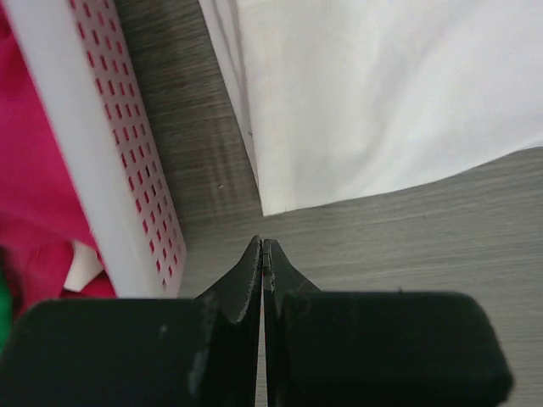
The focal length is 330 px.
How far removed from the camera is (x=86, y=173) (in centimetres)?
10.2

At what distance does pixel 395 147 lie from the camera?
0.181 metres

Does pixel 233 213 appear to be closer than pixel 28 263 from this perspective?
No

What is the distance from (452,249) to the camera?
0.200 metres

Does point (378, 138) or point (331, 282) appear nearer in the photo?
point (378, 138)

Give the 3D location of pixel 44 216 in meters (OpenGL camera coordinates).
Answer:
(-0.093, -0.005, -0.135)

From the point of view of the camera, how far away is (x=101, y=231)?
10.8 centimetres

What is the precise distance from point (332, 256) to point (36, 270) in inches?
6.45

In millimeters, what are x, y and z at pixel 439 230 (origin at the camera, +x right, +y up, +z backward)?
(99, -15, -197)

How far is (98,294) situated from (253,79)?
0.481 ft

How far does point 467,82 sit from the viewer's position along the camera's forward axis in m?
0.165

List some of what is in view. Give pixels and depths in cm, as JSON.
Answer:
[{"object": "white basket", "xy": [102, 170], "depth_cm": 10.1}, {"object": "table", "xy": [382, 237], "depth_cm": 20.5}, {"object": "red shirt", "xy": [34, 170], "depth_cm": 12.3}]

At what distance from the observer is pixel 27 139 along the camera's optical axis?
11.5cm

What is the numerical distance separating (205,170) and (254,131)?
4.4 centimetres

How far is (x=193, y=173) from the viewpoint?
21.0 cm

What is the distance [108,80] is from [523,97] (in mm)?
196

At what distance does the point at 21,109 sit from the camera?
109mm

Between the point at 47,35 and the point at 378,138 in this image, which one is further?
the point at 378,138
